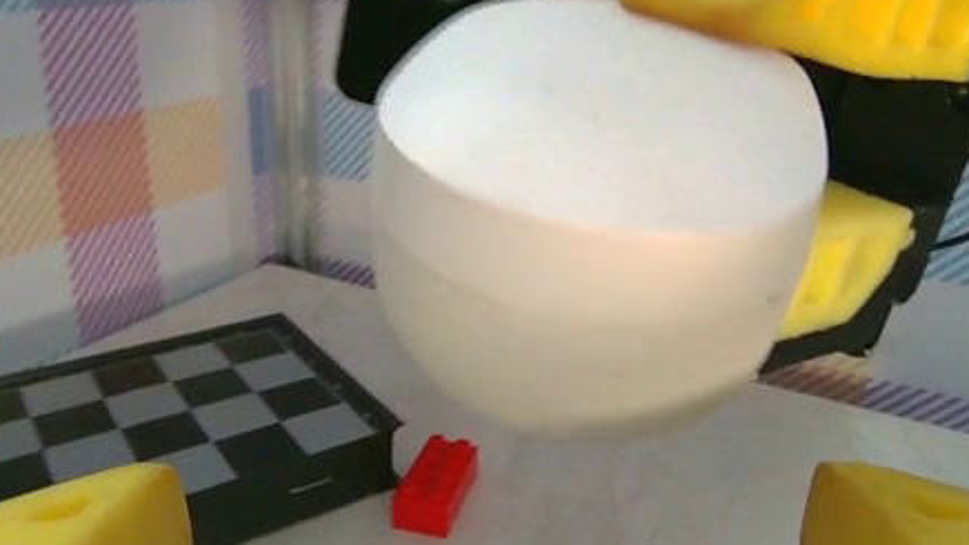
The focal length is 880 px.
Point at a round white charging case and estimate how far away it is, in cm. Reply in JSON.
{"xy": [601, 176], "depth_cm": 7.1}
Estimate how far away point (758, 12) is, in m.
0.095
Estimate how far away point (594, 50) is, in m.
0.088
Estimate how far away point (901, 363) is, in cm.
67.1
